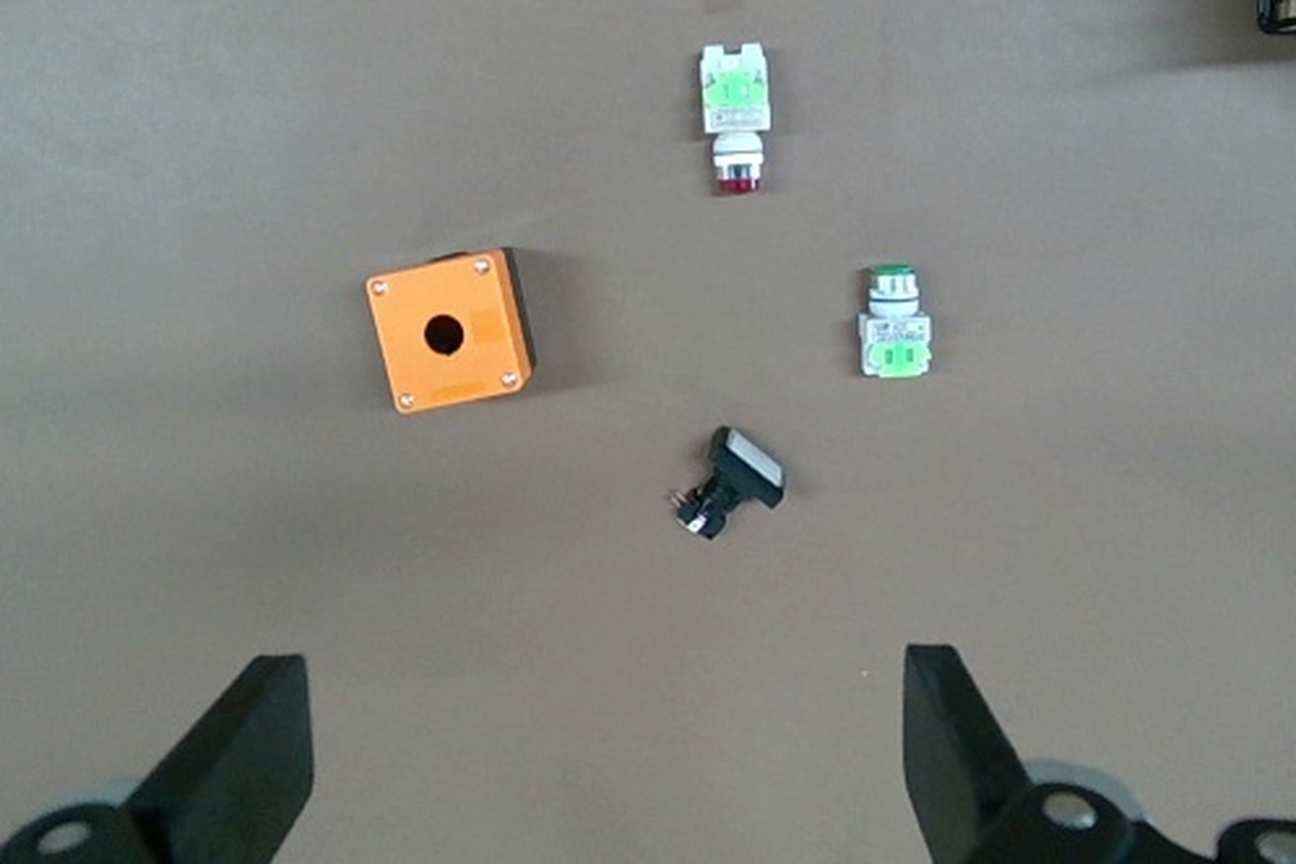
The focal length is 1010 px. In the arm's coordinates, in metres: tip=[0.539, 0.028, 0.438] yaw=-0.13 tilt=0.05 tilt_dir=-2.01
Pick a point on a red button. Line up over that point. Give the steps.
Red button: at (737, 121)
Going straight down, the gripper lands at: (671, 295)
Gap right in the picture ≈ 0.039 m
Gap up in the picture ≈ 0.102 m
Picture right, in the arm's axes = (cos(yaw), sin(yaw)) = (cos(-0.13), sin(-0.13)) = (0.992, -0.130)
Picture up, in the arm's axes = (-sin(yaw), cos(yaw)) = (0.130, 0.992)
Move = gap right × picture right + gap up × picture up = 0.039 × (0.992, -0.130) + 0.102 × (0.130, 0.992) = (0.052, 0.096) m
New position = tip + move = (0.539, 0.028) + (0.052, 0.096) = (0.591, 0.124) m
Length of the move = √(0.052² + 0.096²) = 0.109 m
Lined up already (within 0.02 m)? 0.109 ≥ 0.02, so no
